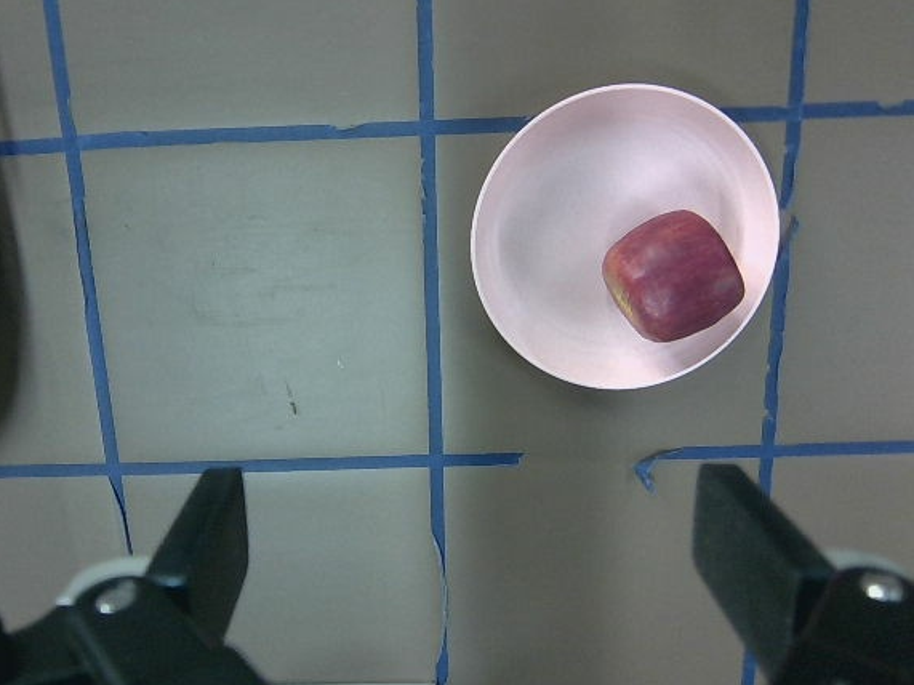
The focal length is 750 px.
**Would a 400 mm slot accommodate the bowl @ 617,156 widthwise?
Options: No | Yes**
Yes

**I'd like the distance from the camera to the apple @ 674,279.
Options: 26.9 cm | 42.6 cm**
42.6 cm

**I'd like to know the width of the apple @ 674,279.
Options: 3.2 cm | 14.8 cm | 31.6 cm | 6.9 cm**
6.9 cm

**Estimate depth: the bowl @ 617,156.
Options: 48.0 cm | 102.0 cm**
48.0 cm

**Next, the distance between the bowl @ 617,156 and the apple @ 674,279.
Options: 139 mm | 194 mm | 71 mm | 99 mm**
99 mm

